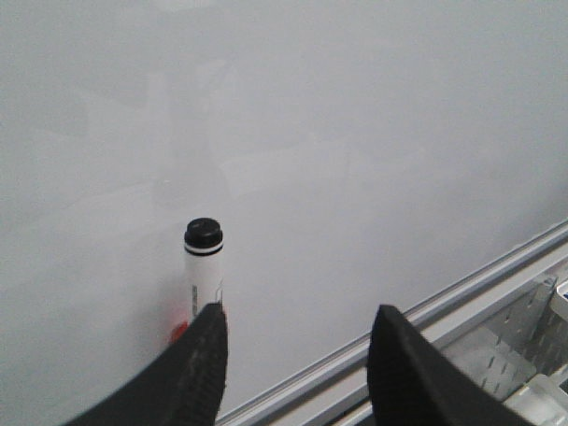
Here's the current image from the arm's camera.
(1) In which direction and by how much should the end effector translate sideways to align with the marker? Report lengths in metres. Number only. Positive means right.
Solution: -0.037
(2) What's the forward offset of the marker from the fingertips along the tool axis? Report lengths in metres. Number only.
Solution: 0.066
